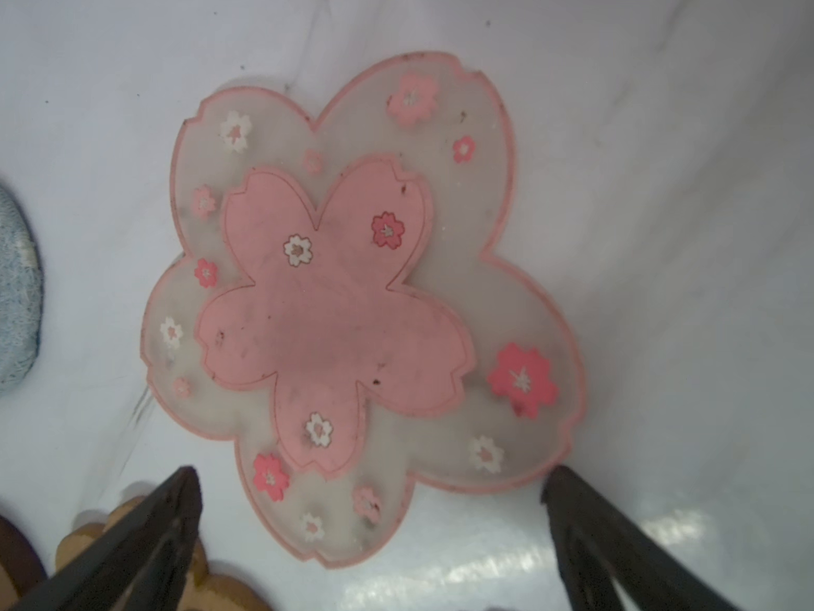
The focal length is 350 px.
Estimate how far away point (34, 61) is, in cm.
16.2
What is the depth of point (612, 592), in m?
0.08
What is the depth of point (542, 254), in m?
0.10
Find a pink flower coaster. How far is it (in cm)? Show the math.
Location: (349, 342)
Edge pixels: (283, 96), (405, 511)
Size in the image = √((405 - 283)² + (511 - 96)²) = 433 px
True size ≈ 13.3 cm
Depth = focal length × true size / size in the image = 350 × 13.3 / 433 = 10.8 cm
